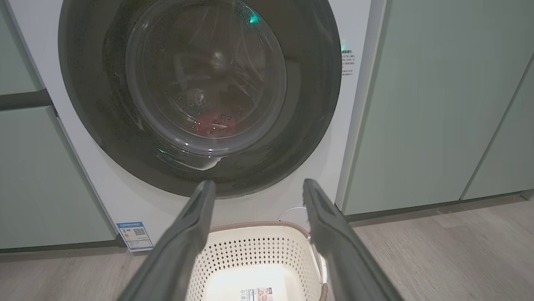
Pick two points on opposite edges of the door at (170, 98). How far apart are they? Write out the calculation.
Actual span ≈ 47.4 cm
Edges: (70, 98), (337, 98)
Span in pixels = 337 − 70 = 267 px
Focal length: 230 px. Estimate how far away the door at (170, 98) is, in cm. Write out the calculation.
Distance = focal length × actual span ÷ span in pixels = 230 × 47.4 ÷ 267 = 40.8 cm
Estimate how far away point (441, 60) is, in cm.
46.0
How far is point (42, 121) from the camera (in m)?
0.423
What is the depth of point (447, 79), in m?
0.485
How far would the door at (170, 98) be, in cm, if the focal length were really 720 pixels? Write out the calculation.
Distance = focal length × actual span ÷ span in pixels = 720 × 47.4 ÷ 267 = 127.8 cm
